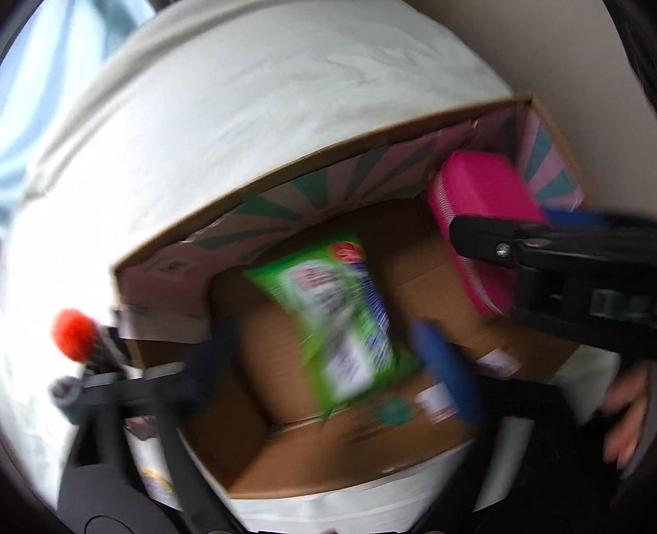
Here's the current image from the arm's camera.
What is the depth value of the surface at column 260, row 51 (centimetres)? 24.1cm
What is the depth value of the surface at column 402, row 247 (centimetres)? 18.5cm
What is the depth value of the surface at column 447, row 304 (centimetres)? 17.7cm
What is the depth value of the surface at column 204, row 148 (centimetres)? 22.3cm
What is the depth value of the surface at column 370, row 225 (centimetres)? 18.8cm
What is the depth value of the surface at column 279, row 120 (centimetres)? 22.1cm
